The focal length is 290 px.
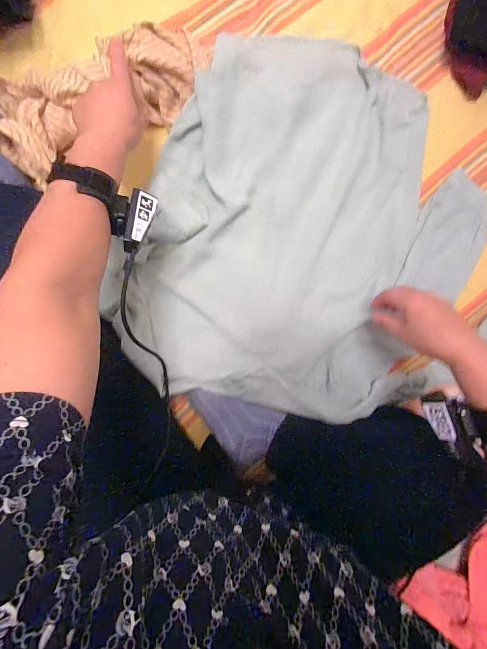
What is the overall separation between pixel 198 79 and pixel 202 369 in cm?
44.1

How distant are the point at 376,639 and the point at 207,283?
0.40 m

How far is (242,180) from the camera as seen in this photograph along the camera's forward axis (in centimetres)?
44.2

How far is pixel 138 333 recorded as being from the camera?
46.5cm

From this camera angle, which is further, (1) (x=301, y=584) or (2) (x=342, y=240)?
(2) (x=342, y=240)

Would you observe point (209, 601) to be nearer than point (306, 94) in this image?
Yes

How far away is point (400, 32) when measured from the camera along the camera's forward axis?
15.91 inches

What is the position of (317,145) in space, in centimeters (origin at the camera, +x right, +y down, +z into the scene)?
(12.0, -29.3, 43.1)

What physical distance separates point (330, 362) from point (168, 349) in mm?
262

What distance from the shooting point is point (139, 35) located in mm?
370

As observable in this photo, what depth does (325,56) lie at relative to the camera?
1.314ft

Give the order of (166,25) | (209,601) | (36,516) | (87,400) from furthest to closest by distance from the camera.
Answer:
(166,25) > (87,400) > (209,601) > (36,516)

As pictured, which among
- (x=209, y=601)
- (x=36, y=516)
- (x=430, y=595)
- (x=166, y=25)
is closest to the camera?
(x=36, y=516)

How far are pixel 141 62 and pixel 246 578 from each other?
1.875ft

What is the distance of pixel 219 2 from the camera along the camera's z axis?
1.336 ft

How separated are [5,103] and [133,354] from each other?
17.21 inches

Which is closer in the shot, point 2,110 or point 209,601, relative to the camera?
point 209,601

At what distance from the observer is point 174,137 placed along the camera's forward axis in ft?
1.38

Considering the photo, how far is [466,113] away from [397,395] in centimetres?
49.7

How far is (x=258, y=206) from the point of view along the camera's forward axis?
45.3cm

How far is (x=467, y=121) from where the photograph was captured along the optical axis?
0.43m

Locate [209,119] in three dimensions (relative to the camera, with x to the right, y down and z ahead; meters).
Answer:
(-0.052, -0.316, 0.410)

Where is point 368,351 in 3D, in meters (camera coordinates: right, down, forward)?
(0.209, 0.040, 0.484)
